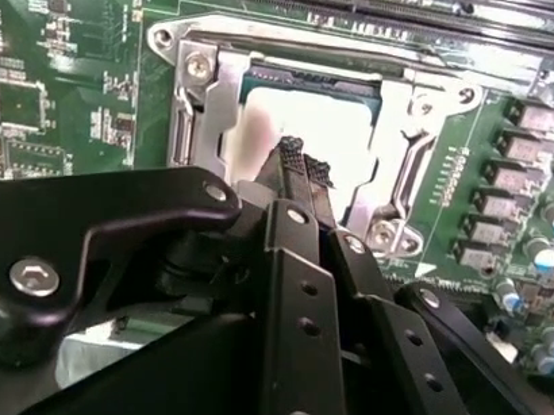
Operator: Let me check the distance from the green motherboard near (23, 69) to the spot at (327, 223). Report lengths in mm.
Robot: 110 mm
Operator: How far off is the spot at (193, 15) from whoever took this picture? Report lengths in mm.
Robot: 157 mm
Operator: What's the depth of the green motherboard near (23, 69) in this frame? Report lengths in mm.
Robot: 166 mm
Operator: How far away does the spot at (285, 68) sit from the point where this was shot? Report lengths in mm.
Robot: 161 mm
